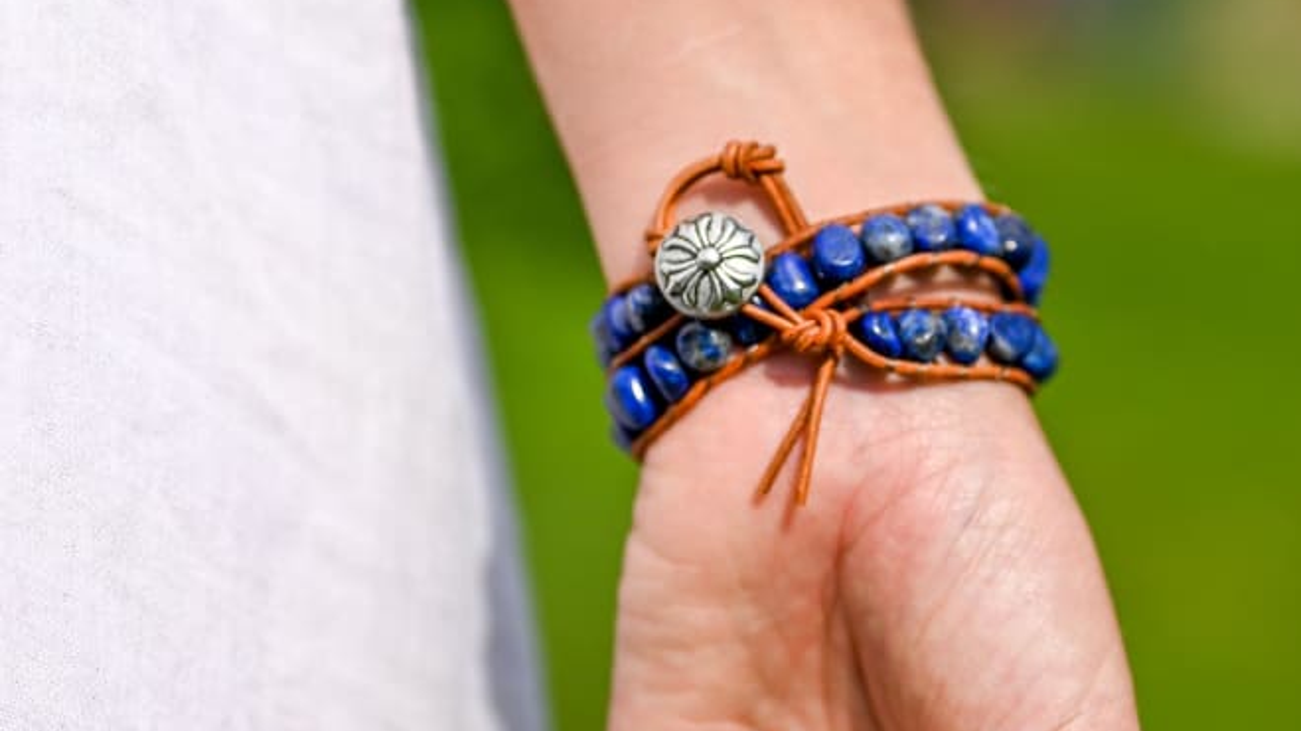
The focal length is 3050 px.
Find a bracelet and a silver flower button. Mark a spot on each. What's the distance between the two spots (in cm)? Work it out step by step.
Bracelet: at (814, 303), depth ≈ 41.3 cm
Silver flower button: at (709, 265), depth ≈ 40.9 cm
Offset in the image plane ≈ 1.5 cm
Depth offset = 41.3 - 40.9 = 0.4 cm
Distance = √(offset in the image plane² + depth offset²) = √(1.5² + 0.4²) = 1.6 cm
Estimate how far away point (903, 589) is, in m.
0.411
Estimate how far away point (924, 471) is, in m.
0.413
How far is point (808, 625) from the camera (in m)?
0.423
